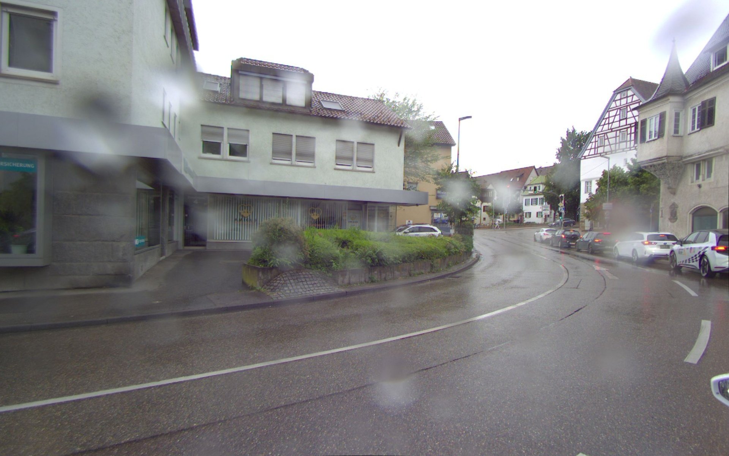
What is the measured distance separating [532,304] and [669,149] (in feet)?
71.4

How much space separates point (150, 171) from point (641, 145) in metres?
27.7

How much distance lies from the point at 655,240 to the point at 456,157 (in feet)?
36.6

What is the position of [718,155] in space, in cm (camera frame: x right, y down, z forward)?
(1859, -383, 1976)

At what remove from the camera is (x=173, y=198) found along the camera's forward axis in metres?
17.0

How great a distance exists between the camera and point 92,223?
8.45m

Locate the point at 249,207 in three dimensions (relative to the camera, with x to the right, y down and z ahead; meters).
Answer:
(-5.76, -1.08, 18.24)

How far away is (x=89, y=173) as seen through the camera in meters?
8.41

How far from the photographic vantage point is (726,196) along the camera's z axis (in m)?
19.1

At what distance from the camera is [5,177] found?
1248cm

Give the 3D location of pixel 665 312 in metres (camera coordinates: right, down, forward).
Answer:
(5.44, 1.44, 6.81)

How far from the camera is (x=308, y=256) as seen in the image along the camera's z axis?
33.1 ft

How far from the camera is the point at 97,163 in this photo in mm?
8407

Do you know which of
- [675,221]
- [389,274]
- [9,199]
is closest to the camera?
[389,274]

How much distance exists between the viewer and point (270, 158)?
18.6 meters

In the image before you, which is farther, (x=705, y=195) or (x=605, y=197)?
(x=605, y=197)

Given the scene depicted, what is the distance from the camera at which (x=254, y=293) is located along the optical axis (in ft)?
29.4

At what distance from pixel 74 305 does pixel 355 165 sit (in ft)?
46.2

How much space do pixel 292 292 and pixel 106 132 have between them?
5235 millimetres

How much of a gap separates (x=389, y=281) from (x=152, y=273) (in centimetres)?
654

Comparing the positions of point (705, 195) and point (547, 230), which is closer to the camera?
point (705, 195)

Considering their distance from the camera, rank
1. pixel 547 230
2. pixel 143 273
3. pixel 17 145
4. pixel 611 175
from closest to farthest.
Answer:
pixel 17 145
pixel 143 273
pixel 547 230
pixel 611 175

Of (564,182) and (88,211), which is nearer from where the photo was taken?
(88,211)
